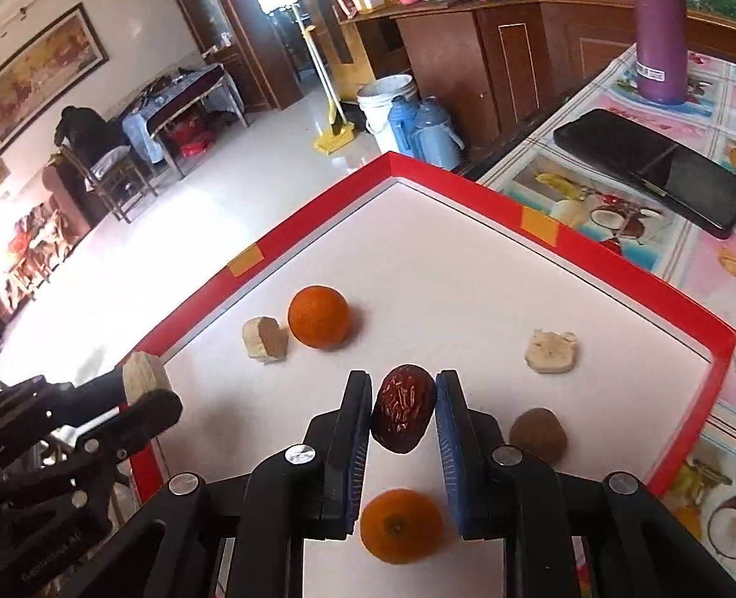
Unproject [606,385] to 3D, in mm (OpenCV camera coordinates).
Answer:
(109, 41, 150)

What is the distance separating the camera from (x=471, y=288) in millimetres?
208

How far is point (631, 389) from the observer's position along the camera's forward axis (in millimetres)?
143

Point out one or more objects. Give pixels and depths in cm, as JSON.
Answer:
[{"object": "wrinkled red date", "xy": [403, 416], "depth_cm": 11.3}, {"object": "tray", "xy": [539, 228], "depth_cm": 19.5}, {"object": "purple bottle", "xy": [658, 9], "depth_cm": 21.1}, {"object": "black phone", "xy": [652, 175], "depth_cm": 21.0}, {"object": "banana slice", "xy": [552, 351], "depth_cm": 15.6}, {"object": "brown round fruit", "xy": [538, 433], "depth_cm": 13.2}]

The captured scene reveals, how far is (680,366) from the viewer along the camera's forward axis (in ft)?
0.454

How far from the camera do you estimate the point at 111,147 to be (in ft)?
10.065

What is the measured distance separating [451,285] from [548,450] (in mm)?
111

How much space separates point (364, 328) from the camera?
0.214 m

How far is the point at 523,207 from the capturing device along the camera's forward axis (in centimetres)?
19.6

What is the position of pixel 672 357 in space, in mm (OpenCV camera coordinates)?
(147, 31, 143)

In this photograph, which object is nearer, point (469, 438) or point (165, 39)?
point (469, 438)

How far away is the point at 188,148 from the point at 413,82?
2661mm

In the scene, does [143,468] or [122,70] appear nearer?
[143,468]

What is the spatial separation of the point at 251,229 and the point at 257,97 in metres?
2.271

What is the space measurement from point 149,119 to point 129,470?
11.301ft

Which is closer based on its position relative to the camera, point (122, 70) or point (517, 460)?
point (517, 460)

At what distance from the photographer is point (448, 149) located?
1485 millimetres

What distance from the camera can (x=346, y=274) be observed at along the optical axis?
0.246 metres
